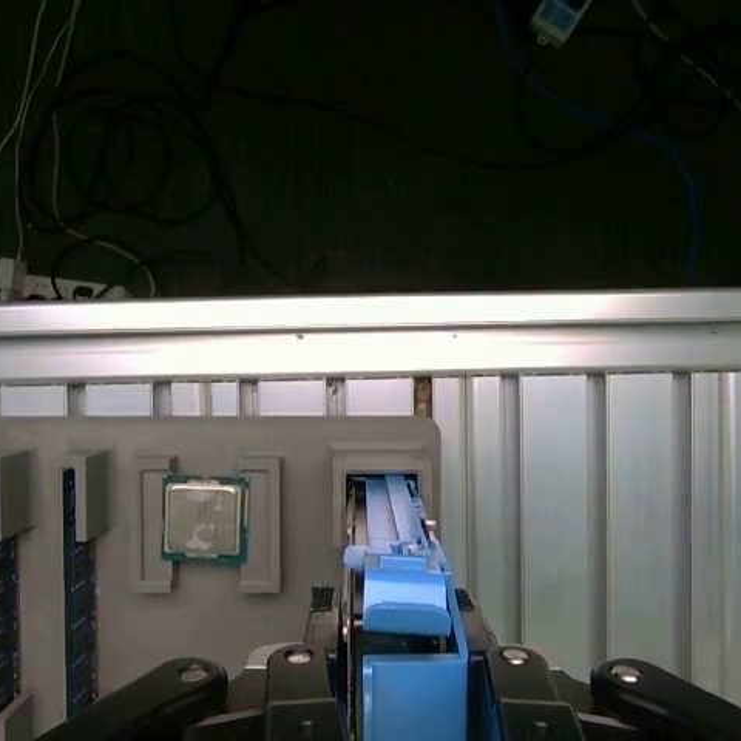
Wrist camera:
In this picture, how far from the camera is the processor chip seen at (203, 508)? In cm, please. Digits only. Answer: 26.3
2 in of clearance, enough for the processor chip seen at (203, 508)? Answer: yes
